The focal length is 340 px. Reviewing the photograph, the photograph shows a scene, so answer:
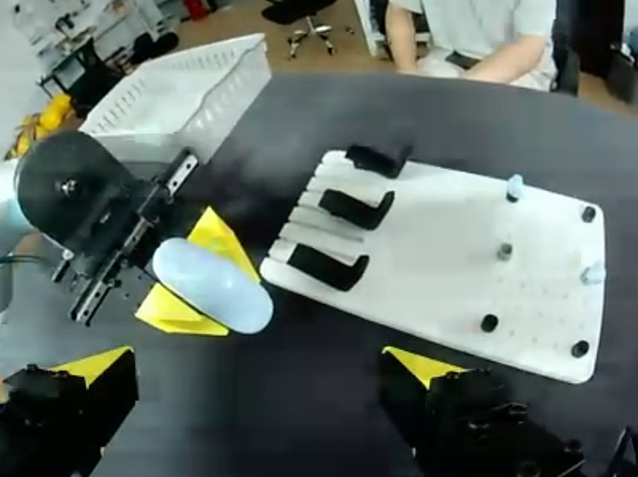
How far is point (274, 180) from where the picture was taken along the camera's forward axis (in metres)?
0.371

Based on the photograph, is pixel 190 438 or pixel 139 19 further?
pixel 139 19

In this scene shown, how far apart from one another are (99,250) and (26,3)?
15.206 feet

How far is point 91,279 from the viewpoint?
169 mm

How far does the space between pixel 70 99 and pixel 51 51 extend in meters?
1.589

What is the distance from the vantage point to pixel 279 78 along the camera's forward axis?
508mm

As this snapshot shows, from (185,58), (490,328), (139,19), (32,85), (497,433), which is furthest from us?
(139,19)

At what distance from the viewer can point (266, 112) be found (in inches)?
18.07

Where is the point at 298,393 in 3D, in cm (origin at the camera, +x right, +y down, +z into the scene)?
(-1.3, 11.7, 23.6)

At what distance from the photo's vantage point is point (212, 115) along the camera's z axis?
0.412 meters

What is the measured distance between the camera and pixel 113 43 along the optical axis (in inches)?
132.14

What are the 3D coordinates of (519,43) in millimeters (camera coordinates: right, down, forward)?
(432, -392, 519)

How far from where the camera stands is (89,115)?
0.508 m

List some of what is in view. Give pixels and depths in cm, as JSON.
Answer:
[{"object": "black stands", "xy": [336, 207], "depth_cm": 28.8}]

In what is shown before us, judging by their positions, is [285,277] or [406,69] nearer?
[285,277]

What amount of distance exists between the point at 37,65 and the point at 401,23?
419.7 centimetres

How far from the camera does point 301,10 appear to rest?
5.814 ft

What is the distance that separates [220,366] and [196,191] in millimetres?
230
